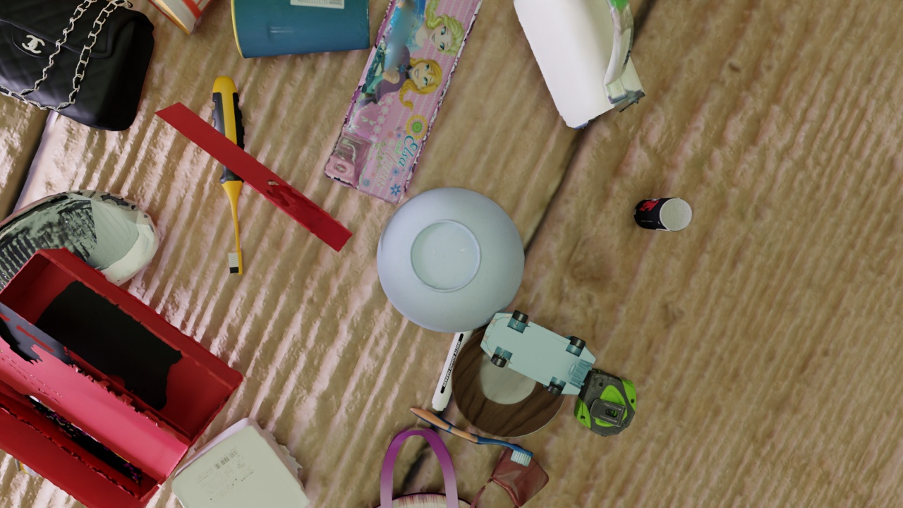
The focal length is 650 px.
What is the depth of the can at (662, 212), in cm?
63.6
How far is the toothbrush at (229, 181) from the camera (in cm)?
64.5
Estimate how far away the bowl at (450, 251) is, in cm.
62.4
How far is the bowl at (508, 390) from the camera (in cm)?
66.9
